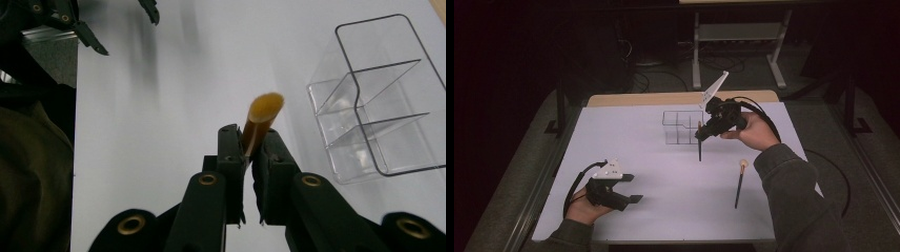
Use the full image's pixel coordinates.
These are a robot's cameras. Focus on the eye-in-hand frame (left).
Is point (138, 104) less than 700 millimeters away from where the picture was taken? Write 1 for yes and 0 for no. 1
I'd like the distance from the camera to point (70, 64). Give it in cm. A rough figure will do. approximately 114 centimeters
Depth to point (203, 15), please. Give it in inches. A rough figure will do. approximately 13 inches
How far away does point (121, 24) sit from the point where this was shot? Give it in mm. approximately 350 millimeters
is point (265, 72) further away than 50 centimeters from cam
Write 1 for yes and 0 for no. 0
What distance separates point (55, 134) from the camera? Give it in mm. approximately 390 millimeters
